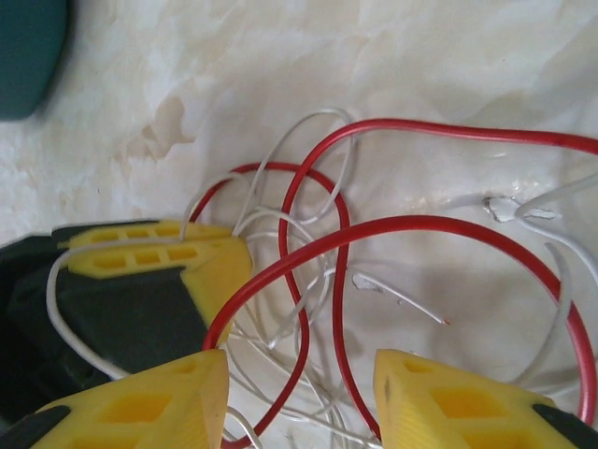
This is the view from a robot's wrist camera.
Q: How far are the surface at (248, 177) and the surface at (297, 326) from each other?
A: 6.6 cm
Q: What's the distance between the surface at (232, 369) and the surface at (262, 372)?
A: 2.1 cm
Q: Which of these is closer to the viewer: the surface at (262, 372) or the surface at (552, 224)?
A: the surface at (552, 224)
